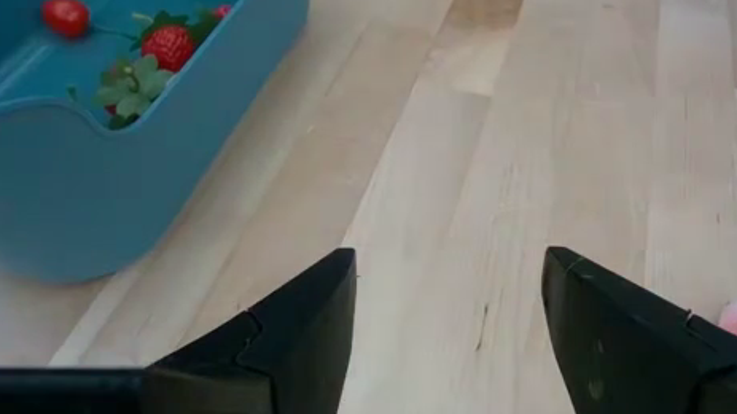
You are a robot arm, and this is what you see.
what correction lines the end effector up with the red strawberry at pixel 167,43? horizontal and vertical
1) right by 0.14 m / down by 0.03 m
2) left by 0.14 m / up by 0.03 m
3) left by 0.14 m / down by 0.03 m
4) right by 0.14 m / up by 0.03 m
2)

How should the TCP move, along its own three axes, to reach the red cherry at pixel 66,11?
1) right by 0.22 m / down by 0.05 m / forward by 0.24 m
2) left by 0.22 m / up by 0.05 m / forward by 0.24 m
3) right by 0.22 m / up by 0.05 m / forward by 0.24 m
4) left by 0.22 m / down by 0.05 m / forward by 0.24 m
2)

What's the approach distance from the fingertips to the red strawberry at pixel 167,43?
1) 0.29 m
2) 0.14 m
3) 0.20 m
3)

